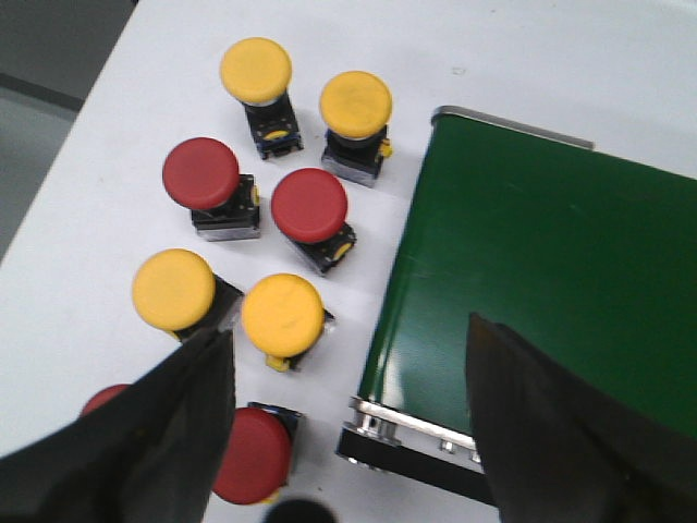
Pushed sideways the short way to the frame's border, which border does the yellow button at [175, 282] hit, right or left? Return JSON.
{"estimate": "left"}
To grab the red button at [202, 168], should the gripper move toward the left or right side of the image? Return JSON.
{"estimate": "left"}
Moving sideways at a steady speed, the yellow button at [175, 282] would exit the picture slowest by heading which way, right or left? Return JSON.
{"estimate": "right"}
